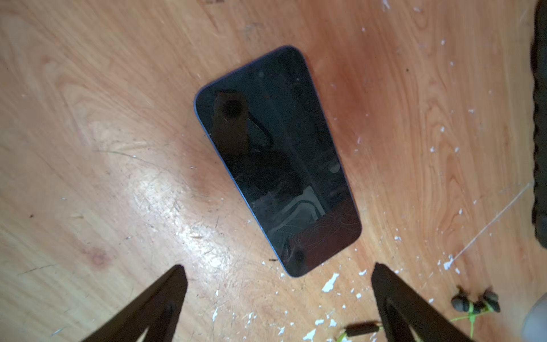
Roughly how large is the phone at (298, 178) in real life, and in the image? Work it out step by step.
True size ≈ 14.7 cm
Opposite edges: (240, 67), (337, 252)
Size in pixels = √((337 - 240)² + (252 - 67)²) = 209 px
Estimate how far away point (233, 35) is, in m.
0.111
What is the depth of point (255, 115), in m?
0.121
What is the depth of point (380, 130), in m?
0.149
